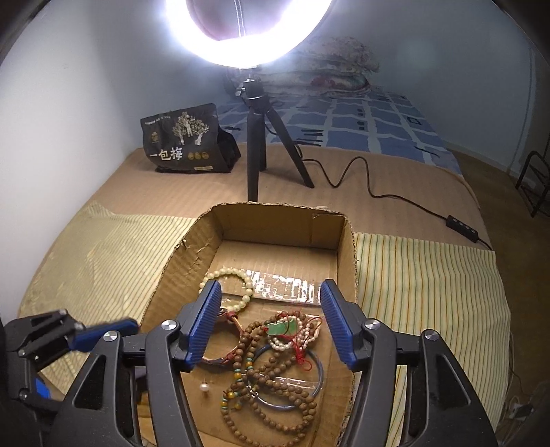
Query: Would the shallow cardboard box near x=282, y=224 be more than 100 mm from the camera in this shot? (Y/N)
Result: Y
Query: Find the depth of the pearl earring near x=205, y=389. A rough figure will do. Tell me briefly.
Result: It's roughly 152 mm from the lens.
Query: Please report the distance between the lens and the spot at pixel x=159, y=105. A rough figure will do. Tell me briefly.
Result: Roughly 623 mm from the viewpoint.
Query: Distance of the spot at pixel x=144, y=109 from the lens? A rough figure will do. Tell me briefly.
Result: 571 mm, roughly.
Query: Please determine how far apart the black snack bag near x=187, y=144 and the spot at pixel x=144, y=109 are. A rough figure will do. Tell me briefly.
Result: Around 416 mm.
